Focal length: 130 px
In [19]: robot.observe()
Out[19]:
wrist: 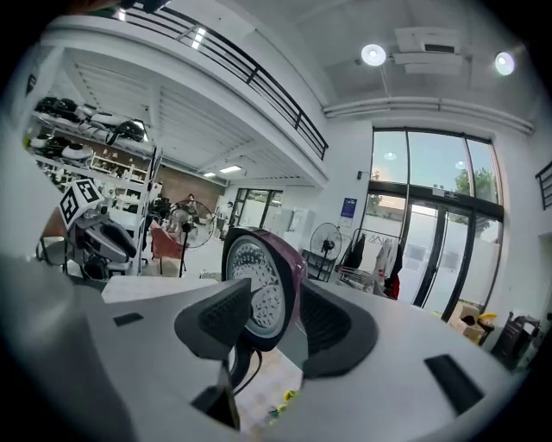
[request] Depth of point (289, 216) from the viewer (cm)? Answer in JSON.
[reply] {"result_cm": 338}
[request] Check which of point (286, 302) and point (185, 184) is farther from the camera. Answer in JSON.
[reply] {"result": "point (185, 184)"}
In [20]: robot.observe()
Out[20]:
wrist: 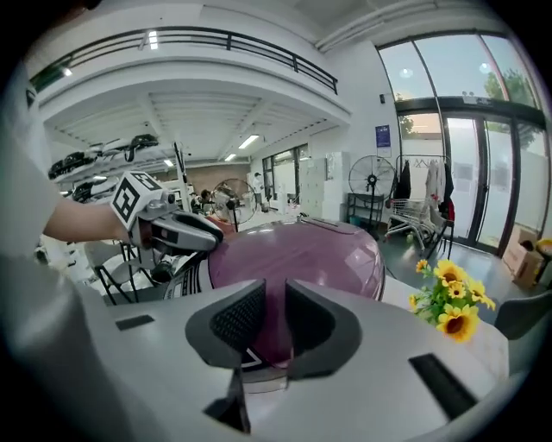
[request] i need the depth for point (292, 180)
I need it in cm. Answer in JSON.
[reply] {"result_cm": 491}
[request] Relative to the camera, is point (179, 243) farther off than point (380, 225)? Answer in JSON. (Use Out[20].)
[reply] {"result": false}
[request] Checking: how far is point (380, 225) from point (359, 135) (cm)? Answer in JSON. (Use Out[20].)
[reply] {"result_cm": 210}
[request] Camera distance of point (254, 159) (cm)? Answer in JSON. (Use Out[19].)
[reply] {"result_cm": 342}
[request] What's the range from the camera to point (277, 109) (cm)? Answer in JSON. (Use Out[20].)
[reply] {"result_cm": 236}
